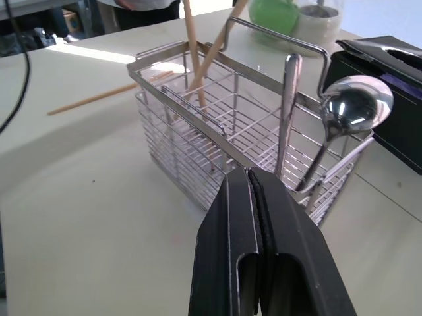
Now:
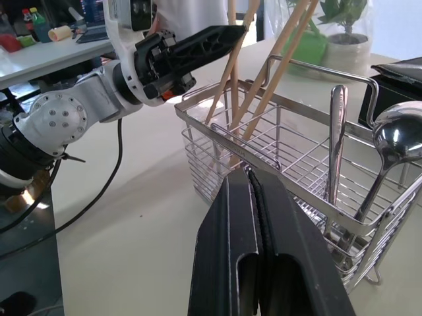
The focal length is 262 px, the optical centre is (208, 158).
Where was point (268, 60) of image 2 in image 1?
[227, 23]
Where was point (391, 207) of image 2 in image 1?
[323, 176]
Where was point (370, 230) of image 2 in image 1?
[303, 197]
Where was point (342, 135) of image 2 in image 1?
[293, 106]
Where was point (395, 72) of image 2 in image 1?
[357, 48]
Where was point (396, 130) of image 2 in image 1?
[342, 103]
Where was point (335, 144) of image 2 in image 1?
[286, 115]
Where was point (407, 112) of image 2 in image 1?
[355, 85]
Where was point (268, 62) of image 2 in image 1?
[227, 25]
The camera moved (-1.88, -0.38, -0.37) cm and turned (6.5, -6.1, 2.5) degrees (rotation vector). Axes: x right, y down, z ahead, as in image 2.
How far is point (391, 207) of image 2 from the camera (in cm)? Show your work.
In image 1: (323, 176)
Lens distortion: small
Without the rotation = (323, 176) rotated by (-6.5, 6.1, -2.5) degrees = (361, 202)
Shift in x = 361 - 391 = -30 px
Pixels from centre = 361 - 208 = 153 px
Depth = (focal length * move right - pixels from centre * move ahead) / shift = (262 * (-1.88) - 153 * (-0.37)) / (-30) = (-492.56 - (-56.61)) / (-30) = -435.95 / (-30) = 14.5 cm
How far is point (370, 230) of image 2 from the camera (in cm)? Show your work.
In image 1: (303, 197)
Lens distortion: small
Without the rotation = (303, 197) rotated by (-6.5, 6.1, -2.5) degrees = (341, 226)
Shift in x = 341 - 370 = -29 px
Pixels from centre = 341 - 208 = 133 px
Depth = (focal length * move right - pixels from centre * move ahead) / shift = (262 * (-1.88) - 133 * (-0.37)) / (-29) = (-492.56 - (-49.21)) / (-29) = -443.35 / (-29) = 15.3 cm
